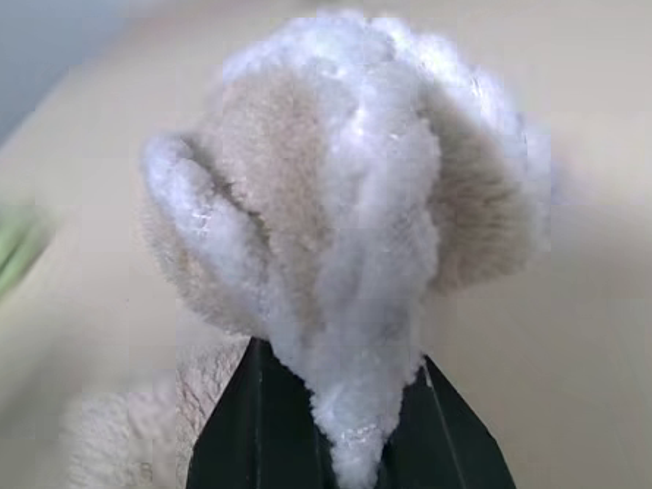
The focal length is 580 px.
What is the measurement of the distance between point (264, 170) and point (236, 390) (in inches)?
1.04

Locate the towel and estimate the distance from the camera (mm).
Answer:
(347, 188), 63 mm

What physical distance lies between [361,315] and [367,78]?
0.090ft

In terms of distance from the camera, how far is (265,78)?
0.244 feet

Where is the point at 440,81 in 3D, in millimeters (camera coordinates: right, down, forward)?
(14, -20, 75)

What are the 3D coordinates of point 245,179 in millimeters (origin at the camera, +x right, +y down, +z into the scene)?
(-10, -8, 72)

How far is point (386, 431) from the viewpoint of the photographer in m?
0.061

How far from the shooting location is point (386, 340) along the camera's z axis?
2.47 inches

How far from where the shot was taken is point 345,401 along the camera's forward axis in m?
0.062

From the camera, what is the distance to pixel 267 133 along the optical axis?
0.071 m

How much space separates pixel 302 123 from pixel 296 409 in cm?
3.3

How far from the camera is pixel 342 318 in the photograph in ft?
0.207

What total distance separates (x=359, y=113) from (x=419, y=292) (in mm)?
21

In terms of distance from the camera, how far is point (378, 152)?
0.206 feet

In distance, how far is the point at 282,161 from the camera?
69mm
